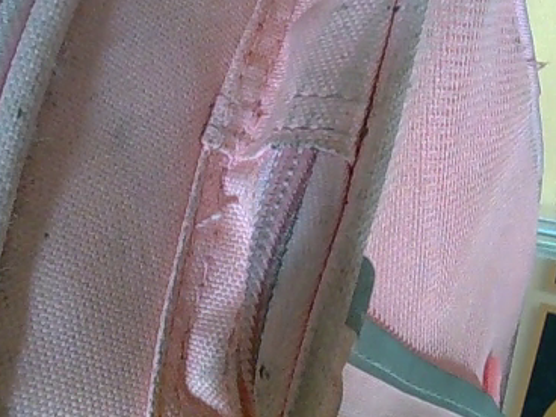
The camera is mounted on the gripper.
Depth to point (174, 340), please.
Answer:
0.100 m
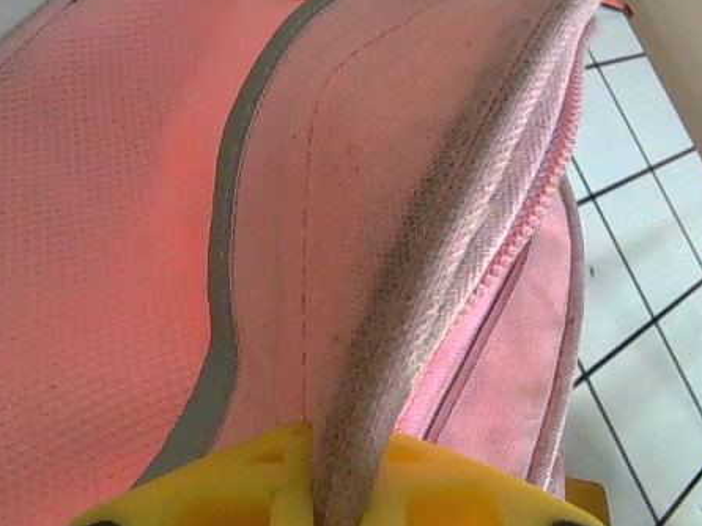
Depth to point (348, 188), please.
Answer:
0.098 m
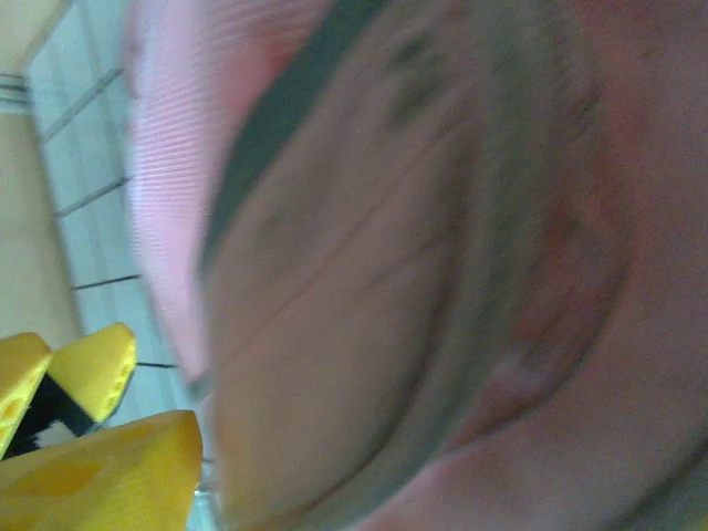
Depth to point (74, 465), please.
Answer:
0.072 m
